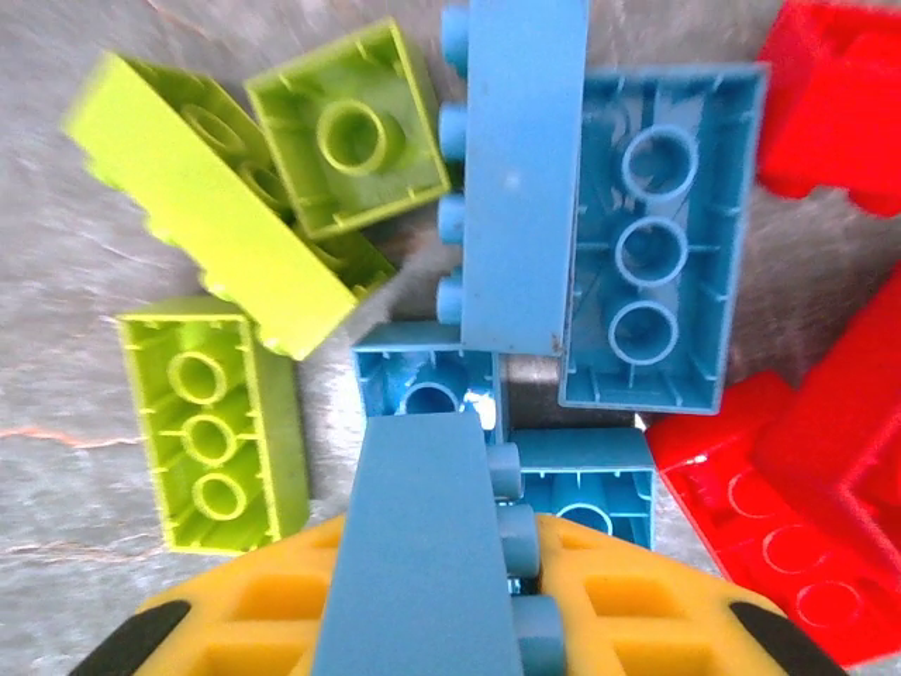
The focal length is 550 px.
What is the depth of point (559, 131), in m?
0.091
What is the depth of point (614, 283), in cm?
11.8
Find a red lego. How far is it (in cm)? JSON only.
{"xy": [846, 64], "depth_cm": 7.9}
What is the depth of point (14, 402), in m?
0.166
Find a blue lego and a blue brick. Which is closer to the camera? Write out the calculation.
Blue lego: pixel (668, 133), depth ≈ 9.7 cm
Blue brick: pixel (414, 365), depth ≈ 13.0 cm
Depths: 9.7 < 13.0
Closer: blue lego
